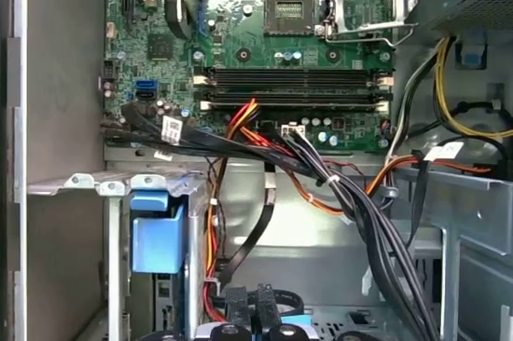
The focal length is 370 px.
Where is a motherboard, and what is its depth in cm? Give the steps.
Pixel: (227, 14)
Edges: (106, 31), (389, 39)
Apparent size = sqrt((389 - 106)^2 + (39 - 31)^2) = 283 px
Actual size: about 23.5 cm
Depth = focal length * actual size / apparent size = 370 * 23.5 / 283 = 30.7 cm
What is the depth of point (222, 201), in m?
0.333
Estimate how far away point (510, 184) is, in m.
0.172
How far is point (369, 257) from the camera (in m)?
0.218
